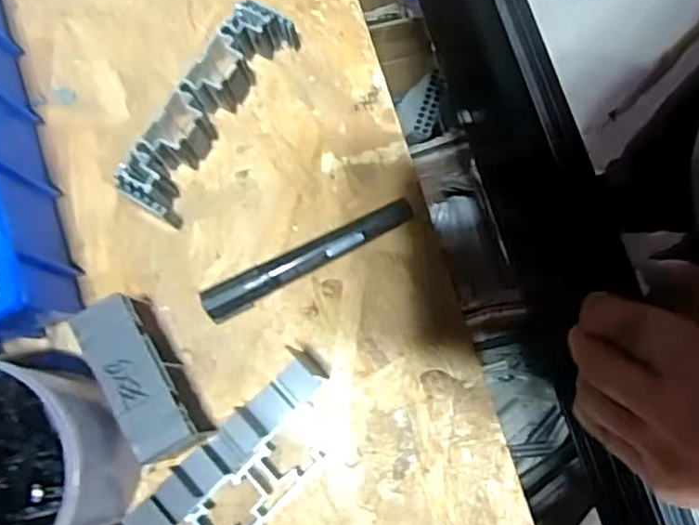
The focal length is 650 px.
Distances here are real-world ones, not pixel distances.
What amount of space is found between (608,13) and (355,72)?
1.304m

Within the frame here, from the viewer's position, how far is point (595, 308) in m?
0.296

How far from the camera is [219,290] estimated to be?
409 mm

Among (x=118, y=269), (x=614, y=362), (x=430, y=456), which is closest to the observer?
(x=614, y=362)

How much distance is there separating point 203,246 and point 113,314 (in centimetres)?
7.6

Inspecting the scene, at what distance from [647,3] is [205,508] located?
155.8cm

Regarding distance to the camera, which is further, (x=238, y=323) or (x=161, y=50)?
(x=161, y=50)

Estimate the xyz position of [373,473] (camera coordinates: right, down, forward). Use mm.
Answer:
(16, 127, 393)

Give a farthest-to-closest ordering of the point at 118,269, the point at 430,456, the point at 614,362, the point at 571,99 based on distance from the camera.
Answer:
1. the point at 571,99
2. the point at 118,269
3. the point at 430,456
4. the point at 614,362

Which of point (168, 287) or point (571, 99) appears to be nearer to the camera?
point (168, 287)

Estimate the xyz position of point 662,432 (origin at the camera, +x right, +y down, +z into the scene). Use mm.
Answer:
(128, 69, 252)

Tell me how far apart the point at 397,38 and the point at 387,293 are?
25.05 inches

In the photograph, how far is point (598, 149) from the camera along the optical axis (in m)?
1.351

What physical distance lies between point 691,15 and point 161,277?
1.549m

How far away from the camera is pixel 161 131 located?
422 mm

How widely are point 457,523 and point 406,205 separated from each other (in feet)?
0.644

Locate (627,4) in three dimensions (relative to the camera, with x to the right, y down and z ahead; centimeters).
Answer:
(67.0, -62.0, 148.6)

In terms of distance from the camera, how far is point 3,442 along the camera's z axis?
36.4 cm

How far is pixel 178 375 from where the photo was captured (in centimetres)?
41.4

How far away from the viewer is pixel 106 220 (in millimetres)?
447

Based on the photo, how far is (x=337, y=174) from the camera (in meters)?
0.434

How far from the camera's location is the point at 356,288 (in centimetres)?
41.8

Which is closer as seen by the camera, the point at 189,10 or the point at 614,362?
the point at 614,362
